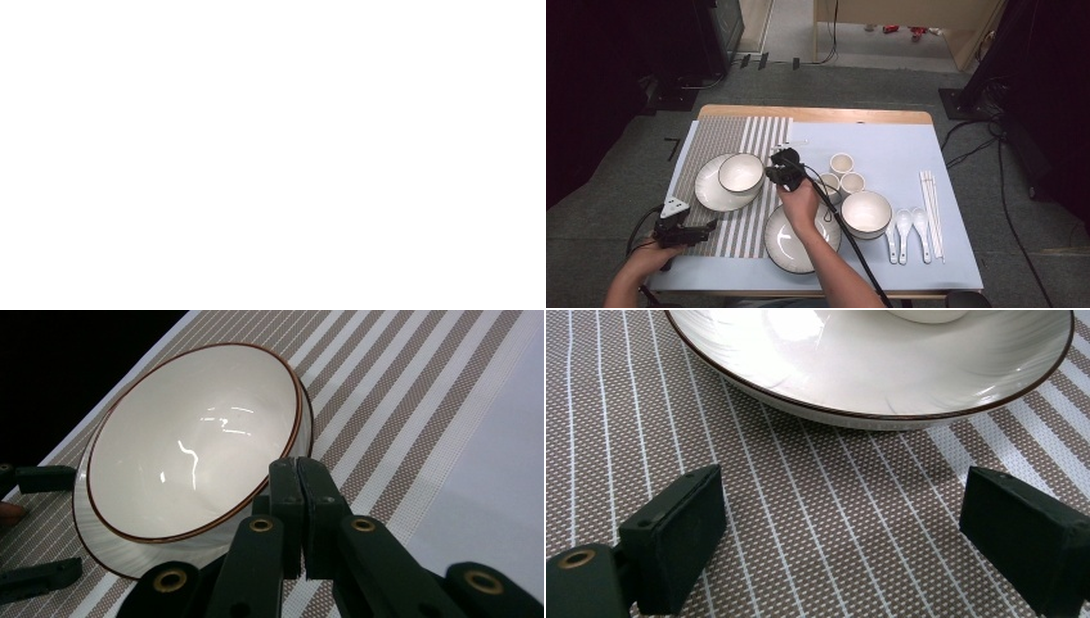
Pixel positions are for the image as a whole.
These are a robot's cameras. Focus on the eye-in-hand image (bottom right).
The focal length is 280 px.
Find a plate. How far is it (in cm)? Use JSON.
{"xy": [854, 393], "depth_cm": 12.0}
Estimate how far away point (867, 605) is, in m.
0.089
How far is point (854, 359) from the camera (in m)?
0.132
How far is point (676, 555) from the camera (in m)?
0.065
